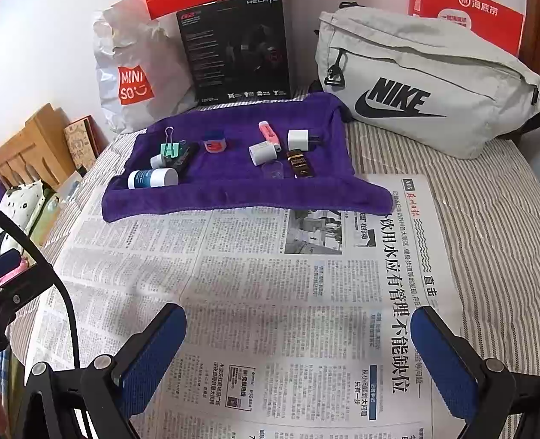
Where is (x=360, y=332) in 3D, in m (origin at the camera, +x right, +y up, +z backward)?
(0.077, -0.097, -0.204)

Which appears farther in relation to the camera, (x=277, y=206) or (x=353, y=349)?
(x=277, y=206)

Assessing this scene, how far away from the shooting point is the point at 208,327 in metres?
0.23

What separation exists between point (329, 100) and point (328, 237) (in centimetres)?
24.9

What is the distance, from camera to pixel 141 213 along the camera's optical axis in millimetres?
351

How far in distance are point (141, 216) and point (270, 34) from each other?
0.39m

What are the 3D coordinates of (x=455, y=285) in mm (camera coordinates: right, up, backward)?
(185, -65, -212)

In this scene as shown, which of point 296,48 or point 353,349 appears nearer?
point 353,349

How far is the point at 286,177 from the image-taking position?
34.3 centimetres

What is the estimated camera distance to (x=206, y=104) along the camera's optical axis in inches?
21.53

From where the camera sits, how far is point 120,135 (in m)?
0.56

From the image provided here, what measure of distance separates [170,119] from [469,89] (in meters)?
0.51

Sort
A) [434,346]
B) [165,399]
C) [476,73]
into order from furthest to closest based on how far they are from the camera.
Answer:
[476,73]
[165,399]
[434,346]

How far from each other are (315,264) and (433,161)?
0.25 m

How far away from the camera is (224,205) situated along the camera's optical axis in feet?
1.06

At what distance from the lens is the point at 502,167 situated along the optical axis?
31.0 centimetres

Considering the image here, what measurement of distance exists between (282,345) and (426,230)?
0.20 m

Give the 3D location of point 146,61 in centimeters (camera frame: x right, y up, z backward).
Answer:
(-24.0, 29.7, -39.6)

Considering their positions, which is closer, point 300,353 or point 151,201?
point 300,353

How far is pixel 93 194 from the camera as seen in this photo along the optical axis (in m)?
0.41

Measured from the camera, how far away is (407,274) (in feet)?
0.76

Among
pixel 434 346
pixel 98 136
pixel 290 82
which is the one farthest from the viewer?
pixel 98 136

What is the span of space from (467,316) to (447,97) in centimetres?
29.0
